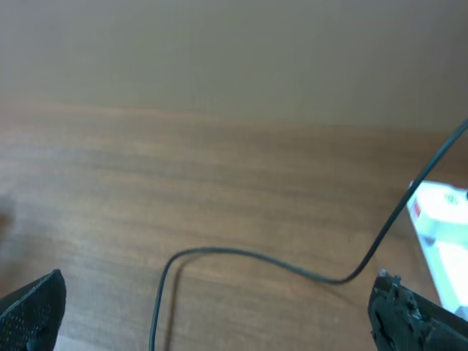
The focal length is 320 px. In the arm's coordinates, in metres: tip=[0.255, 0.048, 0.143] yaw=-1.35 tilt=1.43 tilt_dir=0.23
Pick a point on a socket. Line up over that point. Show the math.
Socket: pixel (465, 244)
Going straight down, the gripper lands: below the image
Error right in the image ~ 0.220 m
Error up in the image ~ 0.145 m
Image right, in the arm's axes = (cos(yaw), sin(yaw)) = (cos(-1.35), sin(-1.35)) = (0.219, -0.976)
Image up, in the arm's axes = (-sin(yaw), cos(yaw)) = (0.976, 0.219)
Move = error right * image right + error up * image up = 0.220 * (0.219, -0.976) + 0.145 * (0.976, 0.219) = (0.190, -0.183) m
Target = tip + move = (0.255, 0.048) + (0.190, -0.183) = (0.445, -0.135) m
Distance to move = sqrt(0.190**2 + (-0.183)**2) = 0.264 m
Lined up already (within 0.02 m)? 0.264 >= 0.02, so no
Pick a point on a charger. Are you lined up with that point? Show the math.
Charger: pixel (251, 255)
Going straight down, the gripper lands: below the image
Error right in the image ~ 0.029 m
Error up in the image ~ 0.158 m
Image right, in the arm's axes = (cos(yaw), sin(yaw)) = (cos(-1.35), sin(-1.35)) = (0.219, -0.976)
Image up, in the arm's axes = (-sin(yaw), cos(yaw)) = (0.976, 0.219)
Move = error right * image right + error up * image up = 0.029 * (0.219, -0.976) + 0.158 * (0.976, 0.219) = (0.161, 0.006) m
Target = tip + move = (0.255, 0.048) + (0.161, 0.006) = (0.416, 0.054) m
Distance to move = sqrt(0.161**2 + 0.006**2) = 0.161 m
Lined up (within 0.02 m)? 0.161 >= 0.02, so no
